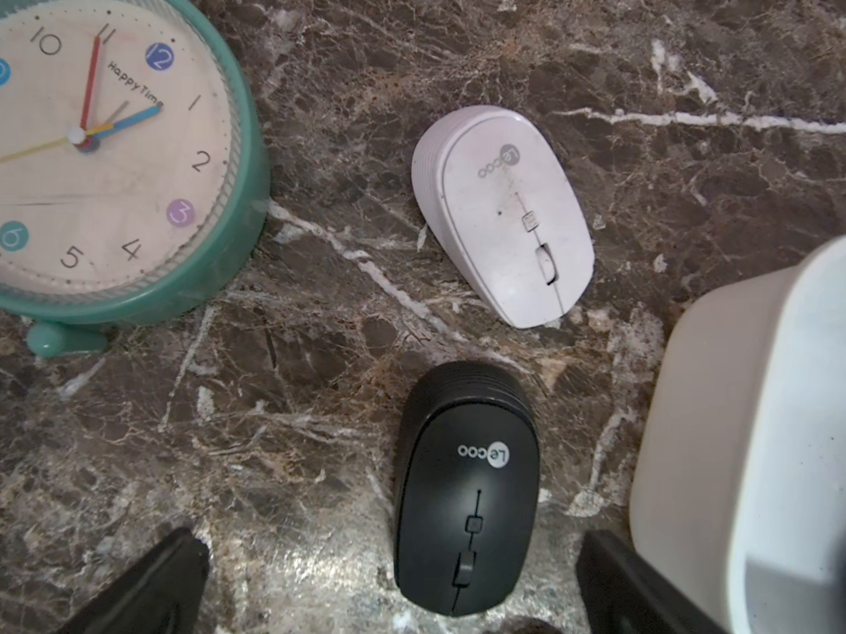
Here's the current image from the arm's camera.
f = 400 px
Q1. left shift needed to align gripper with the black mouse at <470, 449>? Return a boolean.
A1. False

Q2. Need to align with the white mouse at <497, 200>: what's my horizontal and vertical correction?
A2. Right by 4.3 centimeters, up by 5.6 centimeters

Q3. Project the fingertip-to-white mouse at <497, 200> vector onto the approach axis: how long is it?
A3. 10.5 centimeters

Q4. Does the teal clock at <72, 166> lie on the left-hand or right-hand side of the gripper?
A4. Left

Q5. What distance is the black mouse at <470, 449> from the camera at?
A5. 15.4 centimeters

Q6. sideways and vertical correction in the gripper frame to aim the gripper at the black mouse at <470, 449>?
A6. Right by 3.0 centimeters, down by 2.2 centimeters

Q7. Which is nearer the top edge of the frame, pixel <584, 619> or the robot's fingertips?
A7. The robot's fingertips

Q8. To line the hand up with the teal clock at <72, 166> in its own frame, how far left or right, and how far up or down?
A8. Left by 11.7 centimeters, up by 7.0 centimeters

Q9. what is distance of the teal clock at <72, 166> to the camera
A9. 14.7 centimeters

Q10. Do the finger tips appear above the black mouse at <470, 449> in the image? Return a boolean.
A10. False

